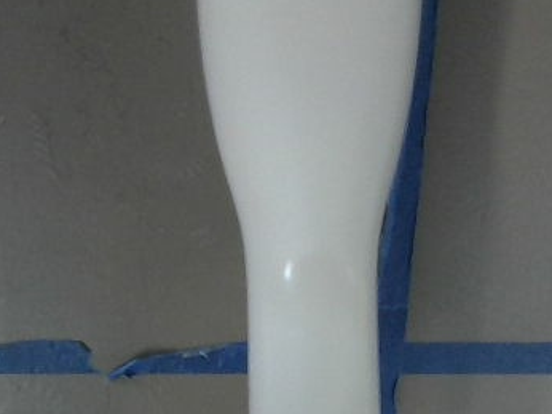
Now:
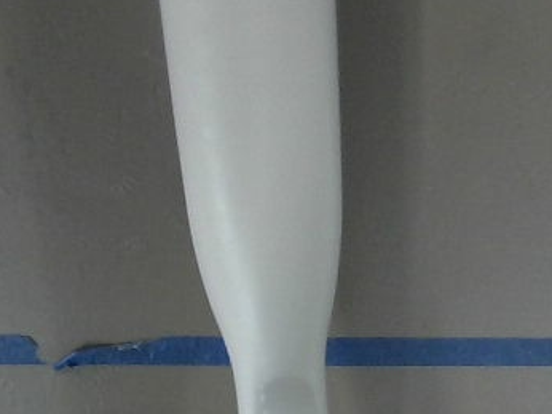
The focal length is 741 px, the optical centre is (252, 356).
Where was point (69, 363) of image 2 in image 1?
[126, 372]
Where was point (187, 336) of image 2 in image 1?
hidden
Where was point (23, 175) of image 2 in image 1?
[77, 155]
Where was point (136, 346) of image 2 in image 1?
[202, 352]
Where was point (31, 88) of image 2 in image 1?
[88, 53]
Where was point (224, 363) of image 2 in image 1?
hidden
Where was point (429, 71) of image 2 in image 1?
out of view
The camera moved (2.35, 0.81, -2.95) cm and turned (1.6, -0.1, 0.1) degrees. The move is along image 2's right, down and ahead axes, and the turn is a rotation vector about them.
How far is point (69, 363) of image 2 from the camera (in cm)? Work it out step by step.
Same point in image 1: (126, 372)
Lens distortion: small
With the camera's turn undone = (126, 372) rotated by (-1.6, 0.1, -0.1) degrees = (127, 393)
Disparity in x = 127 - 69 = 58 px
Pixels from centre = 127 - 252 = -125 px
Depth = (focal length · move right - pixels from centre · move ahead) / disparity = (741 · 2.35 - (-125) · (-2.95)) / 58 = (1741.35 - 368.75) / 58 = 1372.6 / 58 = 23.7 cm
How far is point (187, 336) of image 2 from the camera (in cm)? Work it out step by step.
Same point in image 1: hidden, so can't triangulate
Depth by eye ≈ 23.7 cm
